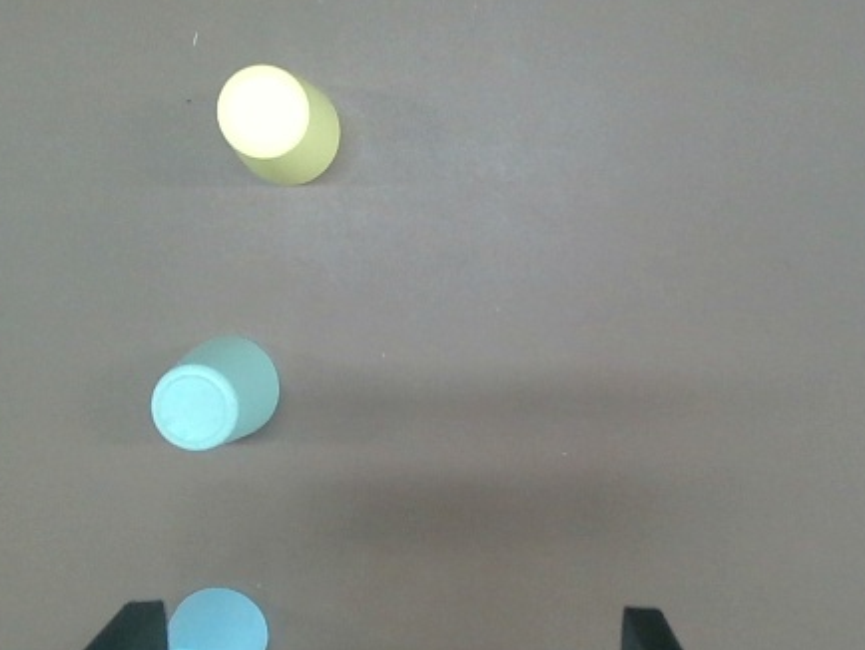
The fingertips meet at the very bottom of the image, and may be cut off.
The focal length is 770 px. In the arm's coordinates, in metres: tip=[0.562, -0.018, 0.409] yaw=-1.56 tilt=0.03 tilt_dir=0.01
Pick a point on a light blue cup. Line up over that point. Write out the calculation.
Light blue cup: at (220, 391)
Where the gripper would land: (433, 377)
Offset right in the image ≈ -0.134 m
Offset up in the image ≈ 0.003 m
Image right, in the arm's axes = (cos(yaw), sin(yaw)) = (cos(-1.56), sin(-1.56)) = (0.011, -1.000)
Image up, in the arm's axes = (-sin(yaw), cos(yaw)) = (1.000, 0.011)
Move = offset right × image right + offset up × image up = -0.134 × (0.011, -1.000) + 0.003 × (1.000, 0.011) = (0.002, 0.134) m
Target = tip + move = (0.562, -0.018) + (0.002, 0.134) = (0.564, 0.116) m
Length of the move = √(0.002² + 0.134²) = 0.134 m
Lined up before moving (within 0.02 m)? 0.134 ≥ 0.02, so no
